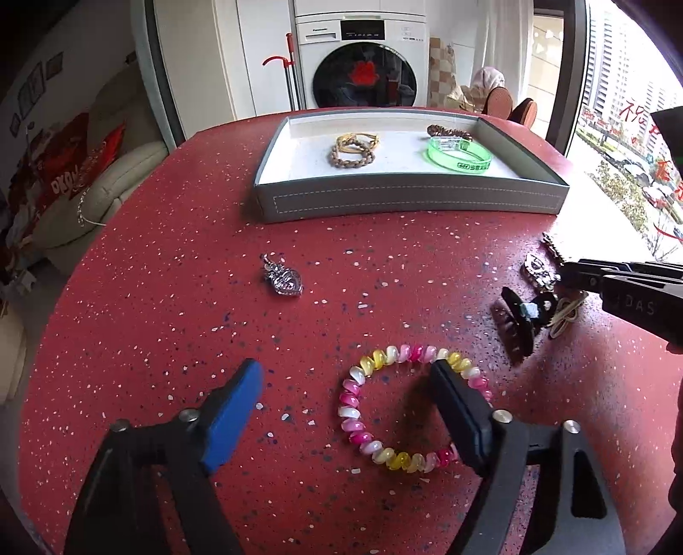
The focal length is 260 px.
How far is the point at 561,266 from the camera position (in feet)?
0.488

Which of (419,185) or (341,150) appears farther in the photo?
(341,150)

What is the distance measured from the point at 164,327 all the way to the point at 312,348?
10.5cm

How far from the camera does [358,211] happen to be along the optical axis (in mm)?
196

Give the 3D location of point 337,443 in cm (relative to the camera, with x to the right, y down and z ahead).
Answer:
(-0.3, 6.7, 10.4)

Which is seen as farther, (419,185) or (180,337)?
(419,185)

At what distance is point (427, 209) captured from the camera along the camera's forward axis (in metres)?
0.199

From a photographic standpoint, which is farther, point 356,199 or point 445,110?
point 445,110

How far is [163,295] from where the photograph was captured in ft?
0.538

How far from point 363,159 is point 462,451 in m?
0.253

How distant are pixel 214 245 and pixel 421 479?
8.23 inches

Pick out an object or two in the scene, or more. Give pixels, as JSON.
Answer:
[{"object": "pink-and-yellow spiral bracelet", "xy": [360, 428]}]

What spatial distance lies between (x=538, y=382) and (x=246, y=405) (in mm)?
146

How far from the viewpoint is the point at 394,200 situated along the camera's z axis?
0.618 ft

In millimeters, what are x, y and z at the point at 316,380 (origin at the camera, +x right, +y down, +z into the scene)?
(-13, 43, 124)

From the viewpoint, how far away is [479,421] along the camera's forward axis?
0.068 metres

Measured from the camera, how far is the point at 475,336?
131mm

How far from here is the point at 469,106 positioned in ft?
2.587
